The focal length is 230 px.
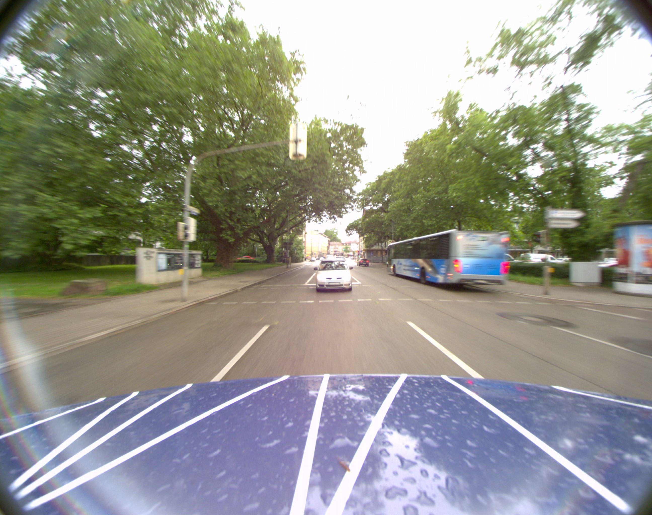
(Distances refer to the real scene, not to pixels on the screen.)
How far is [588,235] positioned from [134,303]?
22.4 m

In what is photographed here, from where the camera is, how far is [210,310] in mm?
7747

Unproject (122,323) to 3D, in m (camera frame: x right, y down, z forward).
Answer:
(-5.46, 1.68, 6.09)

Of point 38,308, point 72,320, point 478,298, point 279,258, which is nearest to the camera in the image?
point 72,320

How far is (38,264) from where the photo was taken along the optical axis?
744 inches

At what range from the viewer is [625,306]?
8.41 metres

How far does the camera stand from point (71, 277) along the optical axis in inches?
615

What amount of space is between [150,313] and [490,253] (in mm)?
12942

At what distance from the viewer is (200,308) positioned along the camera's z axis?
821 cm

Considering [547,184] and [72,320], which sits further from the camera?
[547,184]

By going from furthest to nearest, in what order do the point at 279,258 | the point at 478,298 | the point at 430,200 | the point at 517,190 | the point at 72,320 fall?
1. the point at 279,258
2. the point at 430,200
3. the point at 517,190
4. the point at 478,298
5. the point at 72,320

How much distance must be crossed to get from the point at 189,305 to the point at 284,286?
6.24 m

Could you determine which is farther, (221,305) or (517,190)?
(517,190)

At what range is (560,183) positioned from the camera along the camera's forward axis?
13.6 m

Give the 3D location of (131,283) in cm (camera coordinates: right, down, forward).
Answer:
(-1068, 126, 1250)

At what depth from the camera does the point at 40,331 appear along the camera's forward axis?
5.38 metres

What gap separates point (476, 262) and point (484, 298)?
5.21ft

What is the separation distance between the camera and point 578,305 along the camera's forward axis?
8.88 m

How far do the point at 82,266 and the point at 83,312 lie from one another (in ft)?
70.4

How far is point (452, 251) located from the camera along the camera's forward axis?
35.1 ft

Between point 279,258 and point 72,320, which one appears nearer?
point 72,320

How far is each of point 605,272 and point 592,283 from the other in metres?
1.05

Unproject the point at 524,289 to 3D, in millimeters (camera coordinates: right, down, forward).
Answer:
(10490, 1564, 12210)
